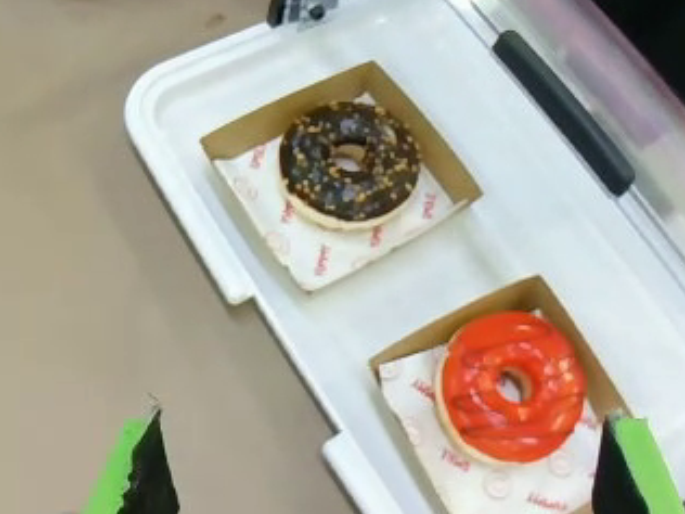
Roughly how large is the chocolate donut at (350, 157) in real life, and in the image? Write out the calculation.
Physical span ≈ 9.0 cm
Edge pixels: (280, 165), (419, 165)
Span in the image = 419 - 280 = 139 px
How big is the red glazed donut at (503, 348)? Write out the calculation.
Physical span ≈ 9.0 cm
Edge pixels: (436, 388), (584, 388)
Span in the image = 584 - 436 = 148 px
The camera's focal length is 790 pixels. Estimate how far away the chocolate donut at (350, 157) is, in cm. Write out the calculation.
Depth = focal length × physical span / span in the image = 790 × 9.0 / 139 = 51.2 cm
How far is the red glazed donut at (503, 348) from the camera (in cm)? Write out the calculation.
Depth = focal length × physical span / span in the image = 790 × 9.0 / 148 = 48.0 cm
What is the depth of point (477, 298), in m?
0.510
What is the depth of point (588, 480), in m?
0.456
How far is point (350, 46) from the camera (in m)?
0.591
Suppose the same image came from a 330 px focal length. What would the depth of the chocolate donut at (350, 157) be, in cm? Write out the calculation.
Depth = focal length × physical span / span in the image = 330 × 9.0 / 139 = 21.4 cm
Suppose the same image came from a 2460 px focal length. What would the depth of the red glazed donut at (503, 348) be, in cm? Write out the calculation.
Depth = focal length × physical span / span in the image = 2460 × 9.0 / 148 = 149.6 cm
